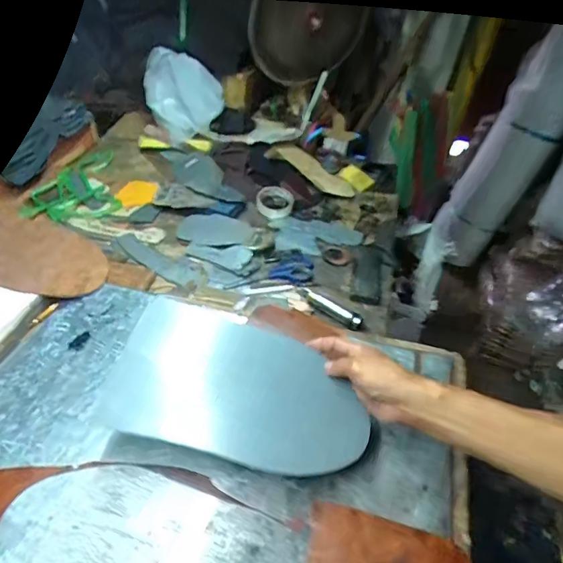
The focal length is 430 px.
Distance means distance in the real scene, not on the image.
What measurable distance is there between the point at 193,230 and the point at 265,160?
1.031 feet

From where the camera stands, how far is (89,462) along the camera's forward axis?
51.6cm

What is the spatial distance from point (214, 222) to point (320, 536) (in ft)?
2.04

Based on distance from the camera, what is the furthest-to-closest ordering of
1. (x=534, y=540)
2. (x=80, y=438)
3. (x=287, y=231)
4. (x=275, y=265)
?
(x=534, y=540)
(x=287, y=231)
(x=275, y=265)
(x=80, y=438)

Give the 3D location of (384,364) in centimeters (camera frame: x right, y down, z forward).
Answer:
(11.4, 9.2, 47.5)

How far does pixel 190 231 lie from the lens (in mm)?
896

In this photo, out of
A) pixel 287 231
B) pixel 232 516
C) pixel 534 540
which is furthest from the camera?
pixel 534 540

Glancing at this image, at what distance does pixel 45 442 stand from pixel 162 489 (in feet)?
0.55

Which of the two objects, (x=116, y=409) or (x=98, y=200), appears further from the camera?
(x=98, y=200)

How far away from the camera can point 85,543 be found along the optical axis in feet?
1.48

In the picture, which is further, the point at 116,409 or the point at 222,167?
the point at 222,167

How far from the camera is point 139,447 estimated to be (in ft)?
1.74

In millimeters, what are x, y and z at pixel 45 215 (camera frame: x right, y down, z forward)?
(-508, -142, 919)

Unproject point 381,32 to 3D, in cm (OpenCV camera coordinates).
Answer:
(30.6, -76.1, 130.6)

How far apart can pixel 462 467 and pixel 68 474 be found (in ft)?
1.55

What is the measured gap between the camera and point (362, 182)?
3.720 feet

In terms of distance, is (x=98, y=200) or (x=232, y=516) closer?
(x=232, y=516)

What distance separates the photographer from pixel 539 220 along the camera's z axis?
6.191 ft

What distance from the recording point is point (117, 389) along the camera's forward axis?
0.51m

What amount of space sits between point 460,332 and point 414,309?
761 millimetres

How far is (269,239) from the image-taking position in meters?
0.88

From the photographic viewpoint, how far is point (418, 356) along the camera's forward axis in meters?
0.64

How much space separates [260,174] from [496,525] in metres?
1.28
